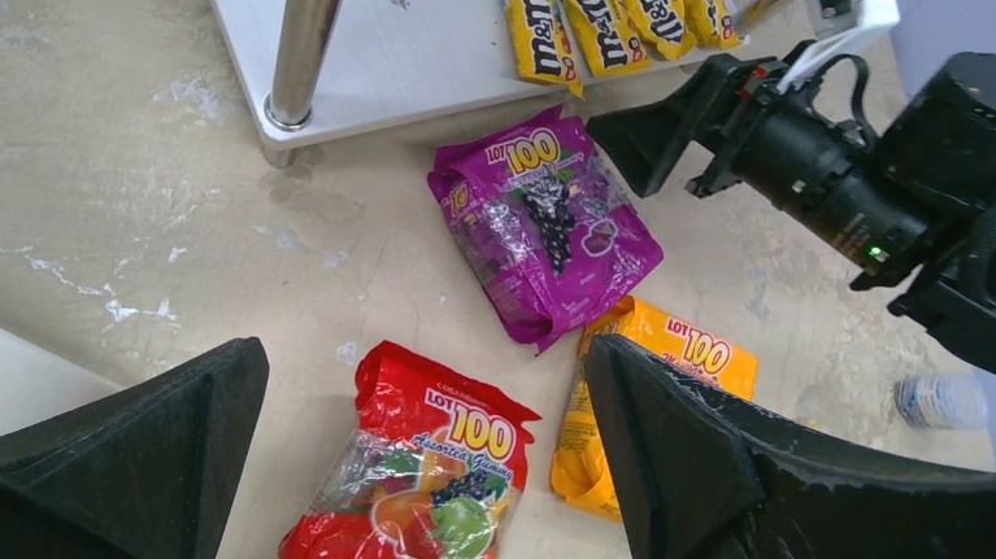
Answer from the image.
Is 0.08 m more than the distance from the fingertips to the red bag at <420, 475>? Return a boolean.
=> false
Gripper aimed at the metal shelf leg at <308, 27>, within 0.04 m? Return a boolean.
=> false
Along the approach direction, how far must the gripper still advance to reach the metal shelf leg at <308, 27>? Reply in plain English.
=> That'd be 0.180 m.
Robot self-check: advance 0.1 m in gripper direction; still short of the purple bag at <546, 221>? Return a boolean.
=> true
